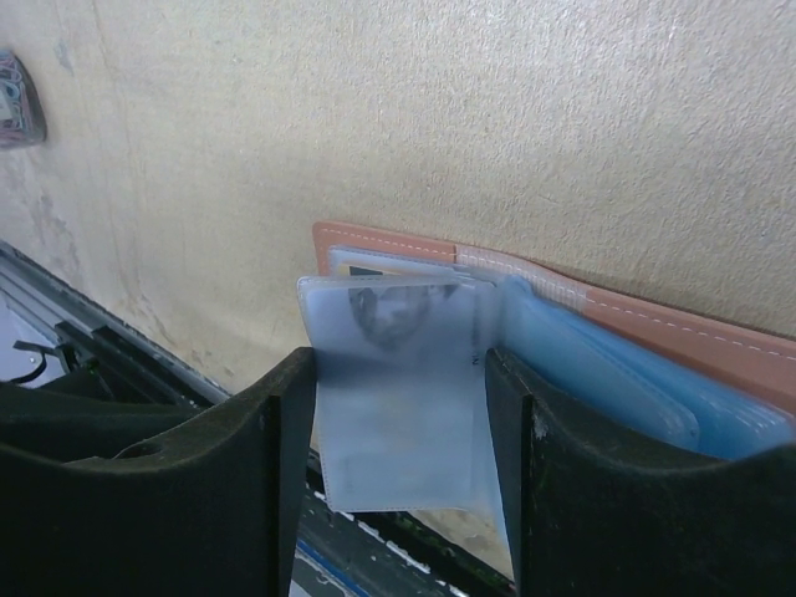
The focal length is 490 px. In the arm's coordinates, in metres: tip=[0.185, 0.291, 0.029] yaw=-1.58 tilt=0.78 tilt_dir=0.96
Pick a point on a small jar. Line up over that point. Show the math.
Small jar: pixel (23, 127)
Spot straight below the gripper: (402, 357)
Error right in the image ≈ -0.295 m
Error up in the image ≈ 0.044 m
Image right, in the arm's axes = (cos(yaw), sin(yaw)) = (cos(-1.58), sin(-1.58)) = (-0.009, -1.000)
Image up, in the arm's axes = (-sin(yaw), cos(yaw)) = (1.000, -0.009)
Move = error right × image right + error up × image up = -0.295 × (-0.009, -1.000) + 0.044 × (1.000, -0.009) = (0.047, 0.295) m
New position = tip + move = (0.185, 0.291) + (0.047, 0.295) = (0.232, 0.586) m
Length of the move = √(0.047² + 0.295²) = 0.299 m
Lined up to begin with (within 0.02 m)? 0.299 ≥ 0.02, so no
